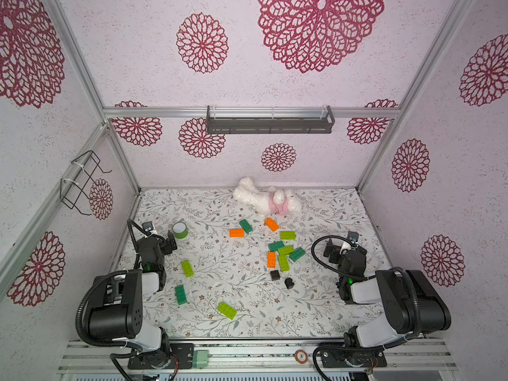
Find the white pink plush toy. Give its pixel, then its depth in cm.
(271, 201), 104.7 cm
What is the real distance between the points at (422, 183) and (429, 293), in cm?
56.3
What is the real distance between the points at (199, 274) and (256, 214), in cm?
38.7
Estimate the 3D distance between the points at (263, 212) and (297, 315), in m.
0.45
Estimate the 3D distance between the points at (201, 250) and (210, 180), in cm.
41.5
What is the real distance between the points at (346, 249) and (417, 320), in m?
0.39
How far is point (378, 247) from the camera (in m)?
1.02
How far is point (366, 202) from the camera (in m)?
1.25
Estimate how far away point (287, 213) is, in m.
1.12
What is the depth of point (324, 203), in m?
1.18
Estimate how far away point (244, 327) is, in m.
0.81
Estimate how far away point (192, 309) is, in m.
0.85
